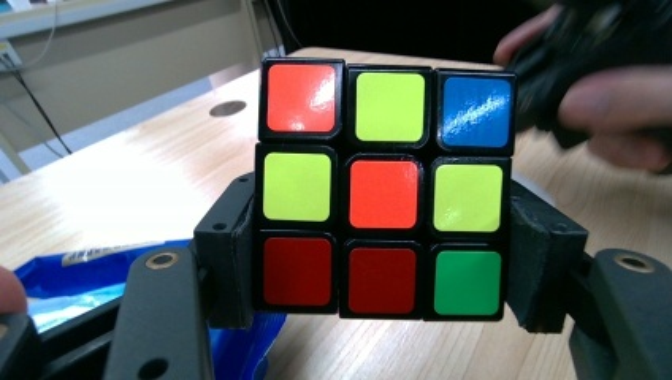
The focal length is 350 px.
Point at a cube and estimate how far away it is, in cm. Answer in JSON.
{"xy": [384, 193], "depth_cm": 7.9}
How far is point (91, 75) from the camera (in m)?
1.28
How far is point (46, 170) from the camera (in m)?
0.38
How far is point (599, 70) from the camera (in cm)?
17.6
